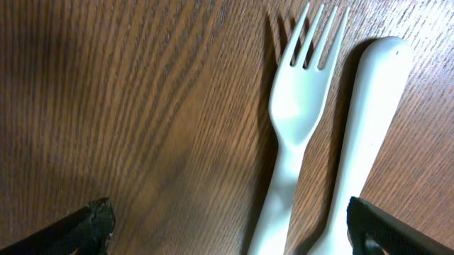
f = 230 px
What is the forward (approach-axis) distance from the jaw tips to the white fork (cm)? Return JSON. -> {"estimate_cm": 2.6}
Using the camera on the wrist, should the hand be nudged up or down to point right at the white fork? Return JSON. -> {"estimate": "up"}
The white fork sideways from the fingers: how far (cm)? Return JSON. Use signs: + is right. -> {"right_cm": 3.2}
